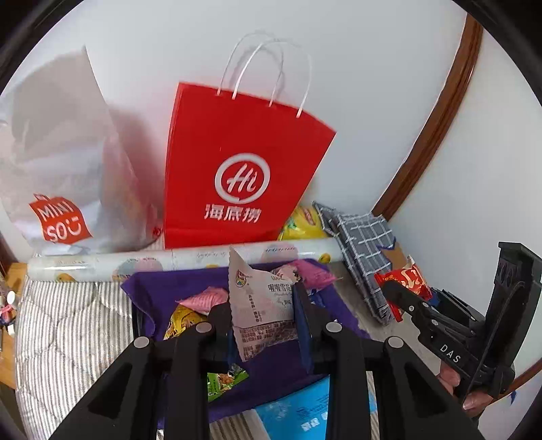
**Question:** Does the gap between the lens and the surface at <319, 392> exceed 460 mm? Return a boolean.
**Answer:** False

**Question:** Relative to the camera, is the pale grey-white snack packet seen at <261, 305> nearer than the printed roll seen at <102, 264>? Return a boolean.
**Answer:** True

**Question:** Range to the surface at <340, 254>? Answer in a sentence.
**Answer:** The camera depth at the surface at <340, 254> is 468 mm.

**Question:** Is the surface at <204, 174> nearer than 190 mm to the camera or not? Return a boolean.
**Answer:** False

